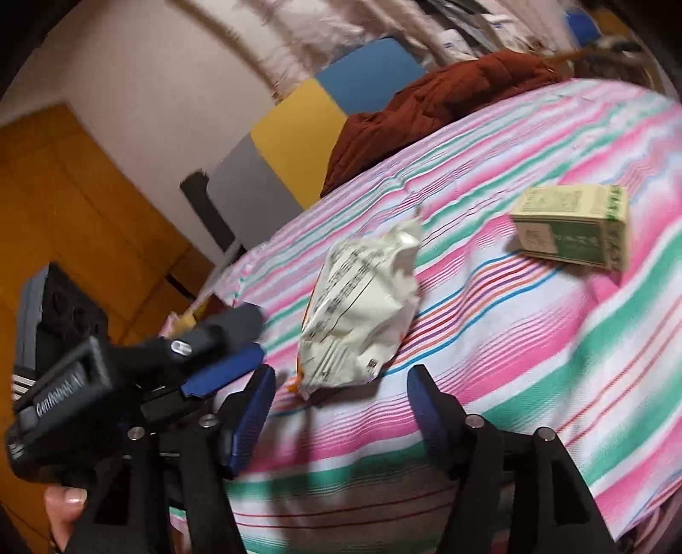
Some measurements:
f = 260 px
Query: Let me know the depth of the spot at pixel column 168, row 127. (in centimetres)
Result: 101.7 cm
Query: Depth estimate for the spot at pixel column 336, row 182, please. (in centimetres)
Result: 53.6 cm
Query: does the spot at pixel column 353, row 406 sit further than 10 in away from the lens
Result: no
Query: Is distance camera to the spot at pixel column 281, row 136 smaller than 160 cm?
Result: yes
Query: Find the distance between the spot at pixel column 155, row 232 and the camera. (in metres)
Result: 1.293 m
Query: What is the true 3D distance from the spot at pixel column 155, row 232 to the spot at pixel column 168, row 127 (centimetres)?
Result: 65.0 cm
